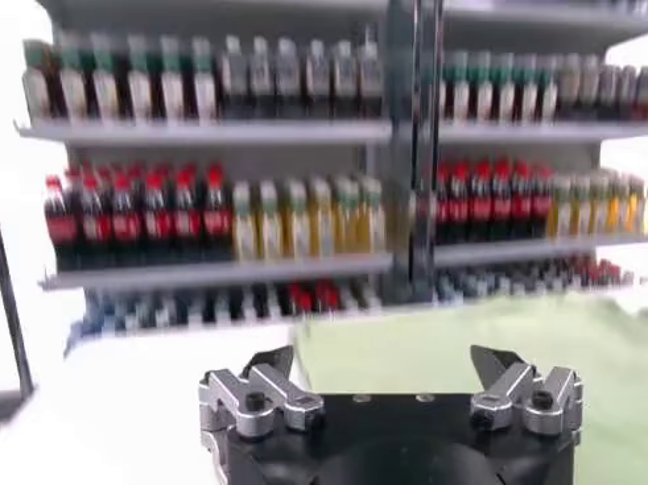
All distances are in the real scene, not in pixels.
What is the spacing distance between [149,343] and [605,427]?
1.401 ft

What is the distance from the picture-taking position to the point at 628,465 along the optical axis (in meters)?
0.285

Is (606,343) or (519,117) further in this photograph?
(519,117)

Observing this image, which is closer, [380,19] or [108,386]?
[108,386]

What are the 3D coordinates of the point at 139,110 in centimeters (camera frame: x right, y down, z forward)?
(-39.0, -28.1, 95.8)

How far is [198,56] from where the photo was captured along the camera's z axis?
0.972 meters

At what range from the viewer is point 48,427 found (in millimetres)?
362

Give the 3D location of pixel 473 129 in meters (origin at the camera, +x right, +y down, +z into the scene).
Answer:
(0.374, -0.281, 1.065)

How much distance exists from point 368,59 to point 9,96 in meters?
1.095

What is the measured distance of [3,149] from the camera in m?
1.408

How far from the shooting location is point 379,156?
118.7 cm

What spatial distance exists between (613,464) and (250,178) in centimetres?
101.1

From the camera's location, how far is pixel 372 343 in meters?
0.448

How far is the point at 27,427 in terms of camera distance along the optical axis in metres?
0.363

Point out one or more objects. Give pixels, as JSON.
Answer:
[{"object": "shirt", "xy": [529, 357]}]

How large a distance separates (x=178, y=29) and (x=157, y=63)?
6.19 inches

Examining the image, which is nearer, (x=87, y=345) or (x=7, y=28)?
(x=87, y=345)

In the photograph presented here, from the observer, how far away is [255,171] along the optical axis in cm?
116.6
